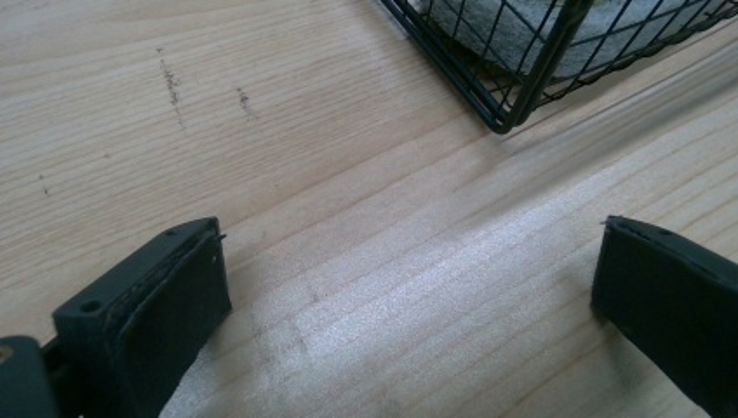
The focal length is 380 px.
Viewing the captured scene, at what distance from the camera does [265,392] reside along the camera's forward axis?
87 millimetres

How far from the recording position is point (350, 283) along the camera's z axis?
99mm

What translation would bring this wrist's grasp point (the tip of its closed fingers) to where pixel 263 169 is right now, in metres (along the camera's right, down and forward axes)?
(-0.041, -0.019, 0.000)

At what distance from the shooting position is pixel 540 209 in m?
0.108

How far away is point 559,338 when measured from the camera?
92 mm

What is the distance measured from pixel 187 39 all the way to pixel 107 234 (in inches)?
3.09

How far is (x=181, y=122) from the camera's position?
4.81 inches

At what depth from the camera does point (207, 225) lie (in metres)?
0.078

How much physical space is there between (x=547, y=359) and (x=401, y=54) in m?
0.107

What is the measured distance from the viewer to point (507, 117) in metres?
0.104

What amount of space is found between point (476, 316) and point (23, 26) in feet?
0.624

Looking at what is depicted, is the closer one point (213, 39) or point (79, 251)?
point (79, 251)

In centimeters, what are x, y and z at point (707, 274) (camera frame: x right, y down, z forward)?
(5.6, 1.1, 6.2)

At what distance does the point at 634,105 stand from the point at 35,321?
0.186 m

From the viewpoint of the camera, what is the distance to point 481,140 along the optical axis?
119mm

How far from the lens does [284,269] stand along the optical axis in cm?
10.0

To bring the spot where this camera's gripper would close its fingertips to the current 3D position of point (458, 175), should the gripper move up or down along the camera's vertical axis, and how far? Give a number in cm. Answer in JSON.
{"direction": "up", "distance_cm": 1.8}

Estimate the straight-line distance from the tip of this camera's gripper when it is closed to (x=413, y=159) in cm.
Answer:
2.3

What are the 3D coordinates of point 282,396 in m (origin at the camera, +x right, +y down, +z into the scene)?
(-0.020, 0.043, 0.087)

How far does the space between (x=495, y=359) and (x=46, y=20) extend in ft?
0.643

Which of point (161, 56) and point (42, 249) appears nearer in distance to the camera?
point (42, 249)

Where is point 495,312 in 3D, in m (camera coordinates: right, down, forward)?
(0.032, 0.026, 0.095)

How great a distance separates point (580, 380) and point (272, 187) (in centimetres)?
9.4

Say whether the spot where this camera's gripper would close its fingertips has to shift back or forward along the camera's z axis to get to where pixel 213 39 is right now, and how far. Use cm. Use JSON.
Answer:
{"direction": "forward", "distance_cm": 2.6}
